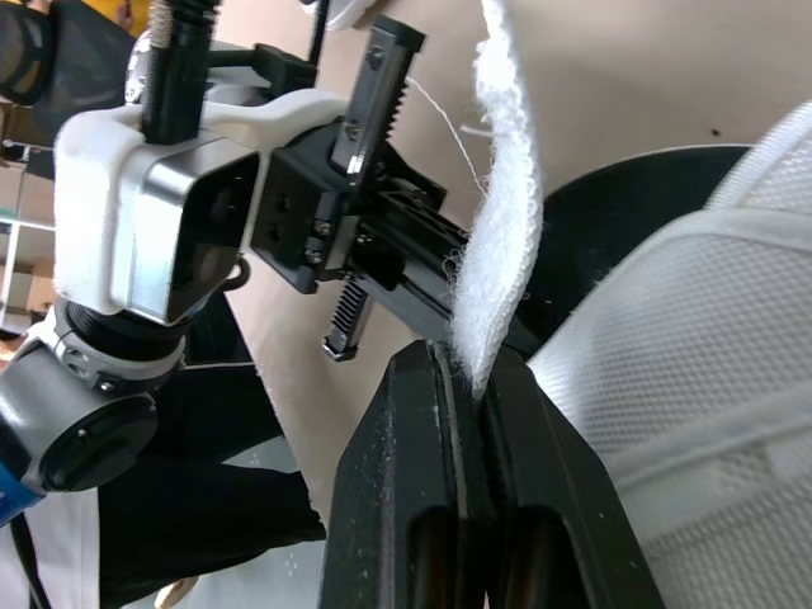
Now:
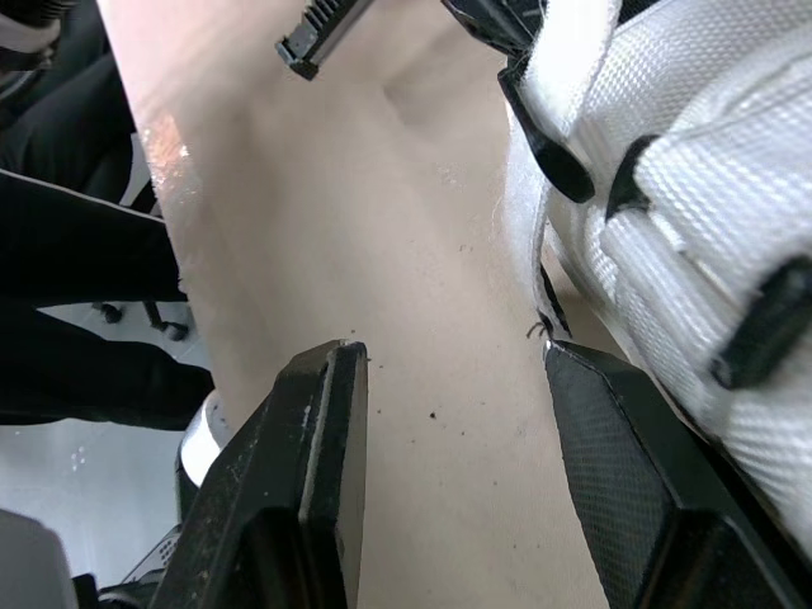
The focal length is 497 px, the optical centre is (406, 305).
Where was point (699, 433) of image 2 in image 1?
on the gripper
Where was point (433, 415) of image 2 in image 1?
out of view
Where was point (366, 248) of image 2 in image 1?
hidden
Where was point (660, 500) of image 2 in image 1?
on the gripper
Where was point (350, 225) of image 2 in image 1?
hidden
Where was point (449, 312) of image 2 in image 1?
hidden
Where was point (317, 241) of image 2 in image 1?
hidden
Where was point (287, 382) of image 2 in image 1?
on the gripper
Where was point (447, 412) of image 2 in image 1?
out of view
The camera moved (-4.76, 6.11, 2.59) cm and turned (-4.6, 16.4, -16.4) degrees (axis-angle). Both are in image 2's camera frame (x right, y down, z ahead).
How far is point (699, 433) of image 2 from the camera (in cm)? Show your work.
In image 1: it moves with the camera, so can't triangulate
Depth by eye ≈ 6.7 cm
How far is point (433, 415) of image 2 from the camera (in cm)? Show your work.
In image 1: out of view, so can't triangulate
Depth by eye ≈ 13.7 cm
